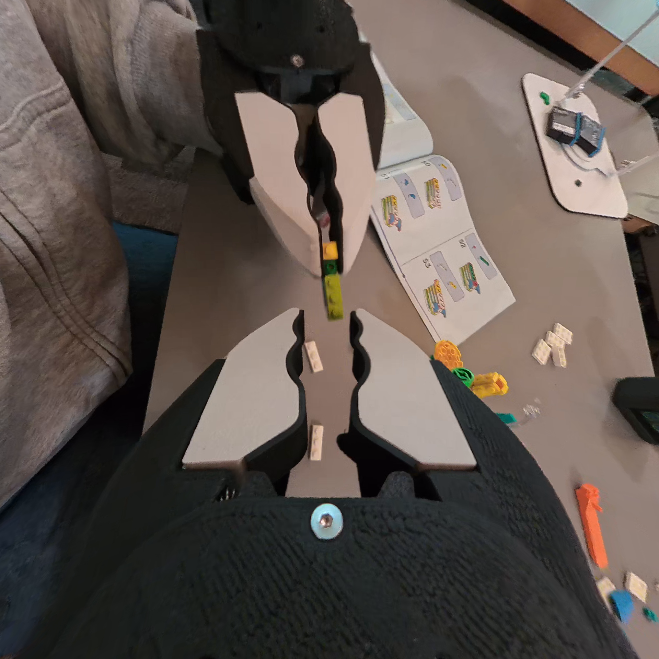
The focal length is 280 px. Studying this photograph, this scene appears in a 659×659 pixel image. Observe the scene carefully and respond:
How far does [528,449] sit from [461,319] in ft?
0.475

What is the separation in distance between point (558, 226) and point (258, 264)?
39.8 centimetres

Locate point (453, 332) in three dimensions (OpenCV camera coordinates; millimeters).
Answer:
(124, 3, 275)

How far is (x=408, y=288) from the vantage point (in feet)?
0.876

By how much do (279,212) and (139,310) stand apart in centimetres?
26.2

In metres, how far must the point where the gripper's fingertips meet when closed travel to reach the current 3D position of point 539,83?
0.553

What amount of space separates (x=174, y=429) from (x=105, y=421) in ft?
0.992

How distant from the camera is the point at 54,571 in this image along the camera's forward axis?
0.762 ft

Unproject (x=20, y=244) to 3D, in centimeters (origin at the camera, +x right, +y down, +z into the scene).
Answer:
(-17.4, -4.8, 15.5)

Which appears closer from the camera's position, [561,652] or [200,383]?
[561,652]

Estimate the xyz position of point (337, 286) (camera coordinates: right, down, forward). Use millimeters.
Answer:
(4, -23, 146)

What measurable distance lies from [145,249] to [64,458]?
0.755 feet

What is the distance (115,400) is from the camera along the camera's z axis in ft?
0.987

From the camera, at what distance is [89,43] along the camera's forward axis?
0.559 feet

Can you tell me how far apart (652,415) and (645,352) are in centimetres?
11.8

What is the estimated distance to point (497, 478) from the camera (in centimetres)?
6.0

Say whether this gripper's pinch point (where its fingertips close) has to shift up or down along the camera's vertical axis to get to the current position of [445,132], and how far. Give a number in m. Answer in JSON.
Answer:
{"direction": "up", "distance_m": 0.228}

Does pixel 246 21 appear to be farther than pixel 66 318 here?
No

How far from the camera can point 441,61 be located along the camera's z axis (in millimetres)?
356

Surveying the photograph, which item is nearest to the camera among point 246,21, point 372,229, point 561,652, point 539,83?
point 561,652

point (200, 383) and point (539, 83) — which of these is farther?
point (539, 83)

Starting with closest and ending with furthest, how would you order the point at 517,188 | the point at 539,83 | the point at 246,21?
the point at 246,21
the point at 517,188
the point at 539,83

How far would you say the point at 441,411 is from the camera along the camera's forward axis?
76 millimetres

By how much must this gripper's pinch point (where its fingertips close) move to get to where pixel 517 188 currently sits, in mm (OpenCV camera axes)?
(241, -172, 210)

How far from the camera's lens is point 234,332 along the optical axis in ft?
0.679

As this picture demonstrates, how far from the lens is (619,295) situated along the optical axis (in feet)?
1.250

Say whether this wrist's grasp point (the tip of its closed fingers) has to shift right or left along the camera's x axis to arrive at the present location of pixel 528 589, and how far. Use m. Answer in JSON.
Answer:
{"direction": "right", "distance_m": 0.031}
